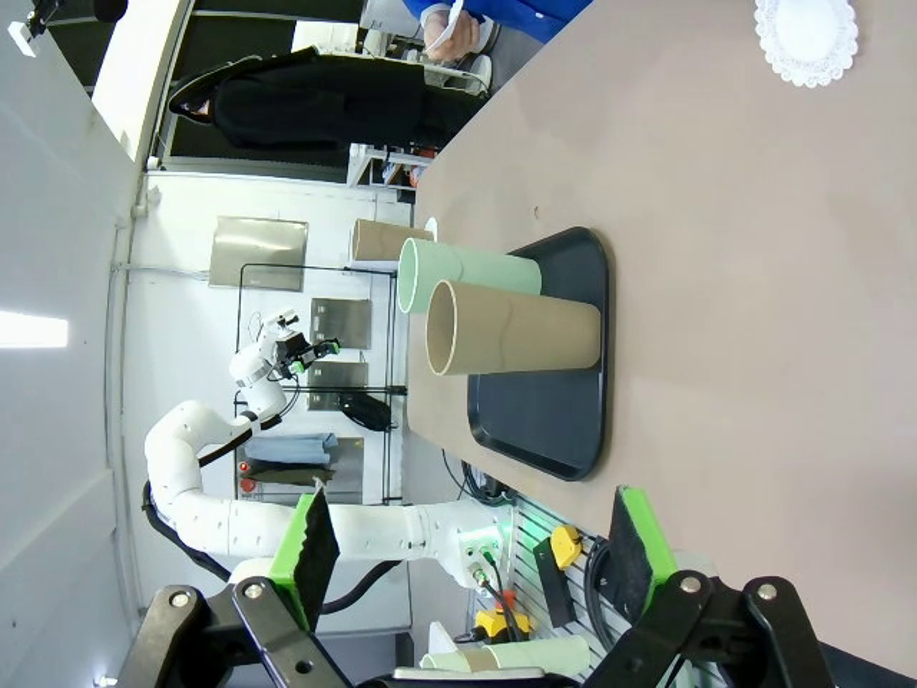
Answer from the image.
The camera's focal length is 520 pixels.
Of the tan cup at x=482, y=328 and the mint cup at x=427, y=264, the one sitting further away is the mint cup.
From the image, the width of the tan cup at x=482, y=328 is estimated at 6.9cm.
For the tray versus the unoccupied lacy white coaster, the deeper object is the tray.
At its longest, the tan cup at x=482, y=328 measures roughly 16.6cm.
